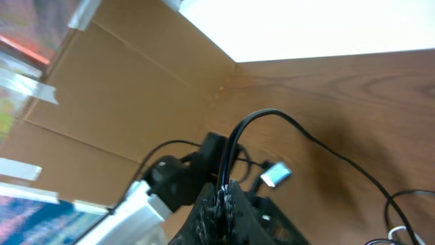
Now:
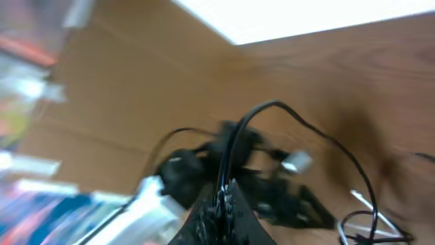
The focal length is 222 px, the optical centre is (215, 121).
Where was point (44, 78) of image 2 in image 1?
[35, 78]
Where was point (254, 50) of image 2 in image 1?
[253, 69]
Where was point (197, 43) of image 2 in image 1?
[197, 57]
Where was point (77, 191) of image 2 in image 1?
[56, 200]
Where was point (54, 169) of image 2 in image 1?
[34, 175]
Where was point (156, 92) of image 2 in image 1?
[152, 103]
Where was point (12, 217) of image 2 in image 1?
out of view
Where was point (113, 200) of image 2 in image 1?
[95, 210]
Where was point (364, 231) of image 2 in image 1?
out of view
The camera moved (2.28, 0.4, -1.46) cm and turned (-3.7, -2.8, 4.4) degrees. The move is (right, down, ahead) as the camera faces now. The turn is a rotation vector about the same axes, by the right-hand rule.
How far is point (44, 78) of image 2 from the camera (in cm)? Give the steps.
Match in image 1: (35, 78)
Lens distortion: small
With the camera's turn undone = (35, 78) rotated by (3.7, 2.8, -4.4) degrees = (47, 78)
Parallax in x = 47 - 44 = 3 px, too small to triangulate
Depth: about 69.8 cm
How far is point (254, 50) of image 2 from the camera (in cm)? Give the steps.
Match in image 1: (253, 69)
Lens distortion: small
With the camera's turn undone = (253, 69) rotated by (3.7, 2.8, -4.4) degrees = (260, 50)
Parallax in x = 260 - 254 = 6 px, too small to triangulate
Depth: about 90.5 cm
